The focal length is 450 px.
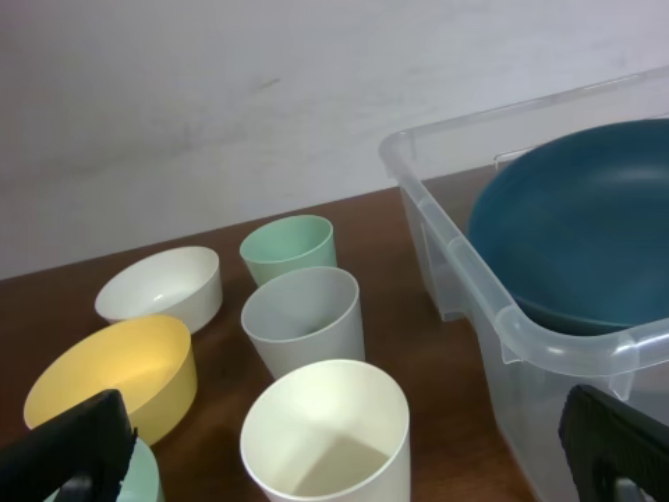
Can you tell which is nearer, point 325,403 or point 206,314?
point 325,403

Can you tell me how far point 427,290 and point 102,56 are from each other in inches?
17.98

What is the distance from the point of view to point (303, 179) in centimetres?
61.6

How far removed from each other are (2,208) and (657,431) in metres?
0.734

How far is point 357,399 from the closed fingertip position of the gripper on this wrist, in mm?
151

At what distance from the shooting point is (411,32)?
1.761 ft

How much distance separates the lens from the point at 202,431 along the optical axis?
0.326 metres

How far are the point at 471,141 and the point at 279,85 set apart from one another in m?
0.284

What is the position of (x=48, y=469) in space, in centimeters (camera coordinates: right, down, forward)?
(-4.4, 3.4, 7.1)

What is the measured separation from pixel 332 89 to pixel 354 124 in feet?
0.170

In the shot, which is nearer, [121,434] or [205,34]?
[121,434]

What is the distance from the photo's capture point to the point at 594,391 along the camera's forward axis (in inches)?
3.40

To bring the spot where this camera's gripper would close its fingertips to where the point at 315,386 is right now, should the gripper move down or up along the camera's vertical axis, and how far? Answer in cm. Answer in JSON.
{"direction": "down", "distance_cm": 3.7}

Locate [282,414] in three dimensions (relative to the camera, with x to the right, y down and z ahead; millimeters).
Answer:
(-26, 83, 230)

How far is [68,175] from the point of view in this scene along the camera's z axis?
0.594 m

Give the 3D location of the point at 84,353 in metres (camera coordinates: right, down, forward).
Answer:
(-0.201, 0.083, 0.370)

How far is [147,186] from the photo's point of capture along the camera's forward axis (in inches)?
23.90

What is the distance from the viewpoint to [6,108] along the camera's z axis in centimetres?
55.2

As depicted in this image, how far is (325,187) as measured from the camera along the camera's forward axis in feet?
2.050

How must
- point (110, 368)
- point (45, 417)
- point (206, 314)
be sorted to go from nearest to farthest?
point (45, 417) → point (110, 368) → point (206, 314)

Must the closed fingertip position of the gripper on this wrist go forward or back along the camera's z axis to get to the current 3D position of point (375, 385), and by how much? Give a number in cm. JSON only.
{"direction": "forward", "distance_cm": 13.2}

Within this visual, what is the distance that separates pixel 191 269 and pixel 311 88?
0.866 ft

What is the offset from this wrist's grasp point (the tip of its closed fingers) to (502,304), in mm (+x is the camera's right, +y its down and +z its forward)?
(58, -15, 66)

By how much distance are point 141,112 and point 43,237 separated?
23.2cm

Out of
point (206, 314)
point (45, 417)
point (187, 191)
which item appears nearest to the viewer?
point (45, 417)

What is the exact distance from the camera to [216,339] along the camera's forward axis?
415mm
